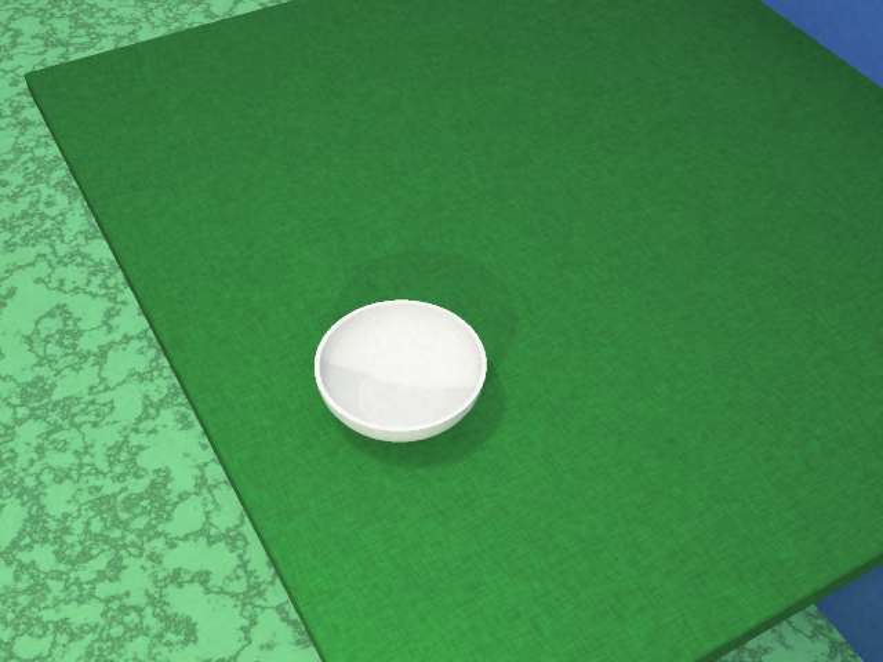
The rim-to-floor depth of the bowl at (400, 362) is 2 inches.
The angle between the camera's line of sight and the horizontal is 48°.
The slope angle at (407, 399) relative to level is 0°.
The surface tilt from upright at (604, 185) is 90°.
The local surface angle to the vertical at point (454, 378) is 51°.
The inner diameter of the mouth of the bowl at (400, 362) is 6 inches.
